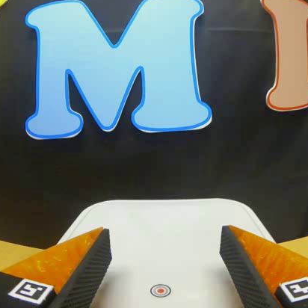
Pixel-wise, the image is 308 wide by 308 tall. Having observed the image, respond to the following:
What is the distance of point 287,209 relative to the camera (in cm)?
51.8

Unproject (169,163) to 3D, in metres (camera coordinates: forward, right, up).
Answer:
(0.450, 0.029, -0.020)

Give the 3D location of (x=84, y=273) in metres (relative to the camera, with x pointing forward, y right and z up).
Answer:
(0.098, -0.033, -0.066)

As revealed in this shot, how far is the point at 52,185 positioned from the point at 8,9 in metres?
0.44

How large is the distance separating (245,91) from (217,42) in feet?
0.39

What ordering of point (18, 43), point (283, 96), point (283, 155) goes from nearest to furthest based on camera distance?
1. point (18, 43)
2. point (283, 96)
3. point (283, 155)

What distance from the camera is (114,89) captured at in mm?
389

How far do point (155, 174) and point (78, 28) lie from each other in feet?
1.12

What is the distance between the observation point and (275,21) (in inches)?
14.62

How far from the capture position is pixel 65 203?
476 mm

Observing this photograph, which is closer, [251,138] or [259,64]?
[259,64]

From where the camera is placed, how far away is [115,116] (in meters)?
0.40

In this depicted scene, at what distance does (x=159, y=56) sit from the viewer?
1.239 feet

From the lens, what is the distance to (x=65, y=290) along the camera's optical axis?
3.07 inches

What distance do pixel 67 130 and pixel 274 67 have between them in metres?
0.42

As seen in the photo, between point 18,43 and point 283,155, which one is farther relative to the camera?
point 283,155

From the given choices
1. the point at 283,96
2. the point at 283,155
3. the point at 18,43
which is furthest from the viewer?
the point at 283,155

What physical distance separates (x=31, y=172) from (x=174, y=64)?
0.37 meters

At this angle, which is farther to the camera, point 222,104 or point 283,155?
point 283,155

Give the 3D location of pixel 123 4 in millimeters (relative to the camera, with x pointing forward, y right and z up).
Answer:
(358, -60, 309)

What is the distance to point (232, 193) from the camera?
19.28 inches

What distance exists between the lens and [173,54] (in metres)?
0.38

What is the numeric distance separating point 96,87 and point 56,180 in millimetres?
224
